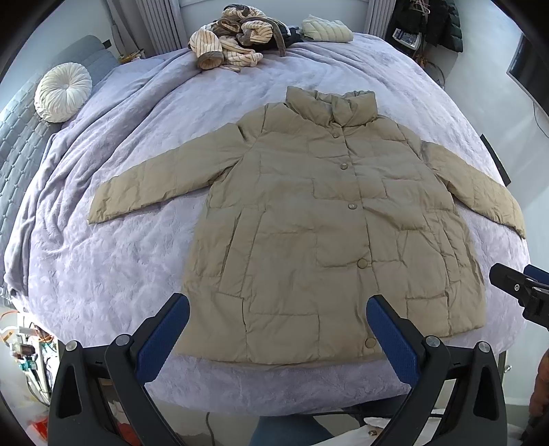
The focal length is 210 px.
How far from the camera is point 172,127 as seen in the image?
52.7 centimetres

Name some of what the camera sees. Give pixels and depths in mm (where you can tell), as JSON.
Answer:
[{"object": "lavender bedspread", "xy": [113, 274], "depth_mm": 352}, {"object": "grey quilted headboard", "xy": [20, 144]}, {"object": "tan quilted jacket", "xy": [326, 233], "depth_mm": 332}, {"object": "round white pleated cushion", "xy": [62, 92]}, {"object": "folded pale quilted garment", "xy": [327, 31]}]

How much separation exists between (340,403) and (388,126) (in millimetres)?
599

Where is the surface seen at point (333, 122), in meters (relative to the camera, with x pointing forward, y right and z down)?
(0.445, 0.140, -0.268)

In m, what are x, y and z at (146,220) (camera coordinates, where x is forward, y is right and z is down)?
(0.403, -0.281, -0.033)

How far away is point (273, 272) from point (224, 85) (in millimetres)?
665

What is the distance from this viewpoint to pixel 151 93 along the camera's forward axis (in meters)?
0.539

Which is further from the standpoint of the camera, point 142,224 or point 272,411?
point 142,224

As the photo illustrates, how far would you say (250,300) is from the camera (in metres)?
0.292

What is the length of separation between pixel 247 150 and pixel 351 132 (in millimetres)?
251

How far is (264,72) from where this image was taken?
0.607 metres

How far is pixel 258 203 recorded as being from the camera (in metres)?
0.365

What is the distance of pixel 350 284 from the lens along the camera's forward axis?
0.291 m

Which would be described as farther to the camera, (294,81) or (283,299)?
(294,81)

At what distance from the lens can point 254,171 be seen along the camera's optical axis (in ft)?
1.296

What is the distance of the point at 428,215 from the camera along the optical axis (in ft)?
1.108

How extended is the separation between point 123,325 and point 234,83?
2.548 feet

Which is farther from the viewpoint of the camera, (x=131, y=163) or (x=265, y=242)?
(x=131, y=163)
